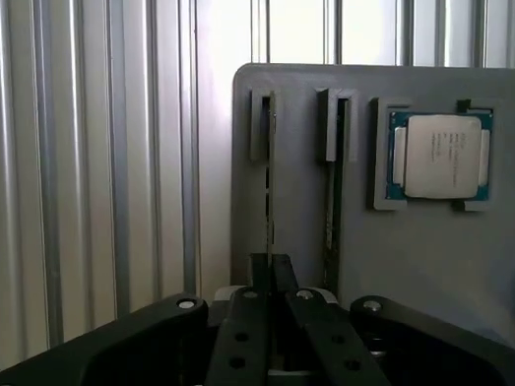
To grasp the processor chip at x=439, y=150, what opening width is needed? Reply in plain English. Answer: The estimated width of the processor chip at x=439, y=150 is 5.1 centimetres.
